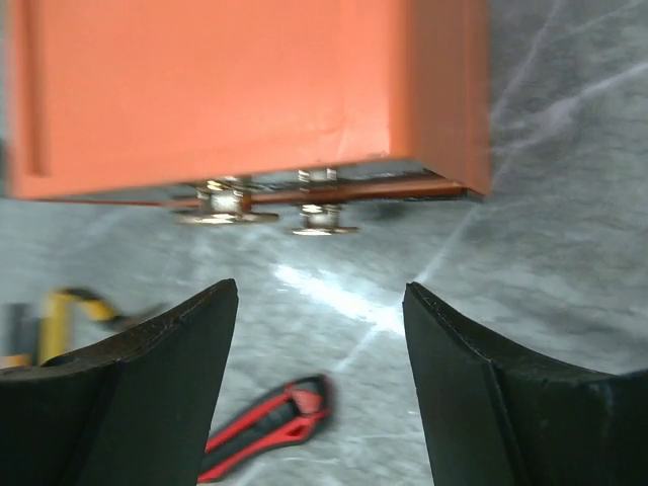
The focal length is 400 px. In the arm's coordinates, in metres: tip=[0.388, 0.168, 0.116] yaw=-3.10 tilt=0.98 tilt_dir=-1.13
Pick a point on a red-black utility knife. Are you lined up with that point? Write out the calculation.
Red-black utility knife: pixel (291, 414)
Spot straight below the gripper: (410, 271)
Error right in the picture ≈ -0.075 m
Error up in the picture ≈ -0.095 m
Picture right, in the arm's axes = (cos(yaw), sin(yaw)) = (cos(-3.10), sin(-3.10)) = (-0.999, -0.042)
Picture up, in the arm's axes = (-sin(yaw), cos(yaw)) = (0.042, -0.999)
Move = error right × picture right + error up × picture up = -0.075 × (-0.999, -0.042) + (-0.095) × (0.042, -0.999) = (0.071, 0.098) m
Target = tip + move = (0.388, 0.168) + (0.071, 0.098) = (0.459, 0.266) m
Distance to move = √(0.071² + 0.098²) = 0.121 m
Lined up (within 0.02 m)? 0.121 ≥ 0.02, so no
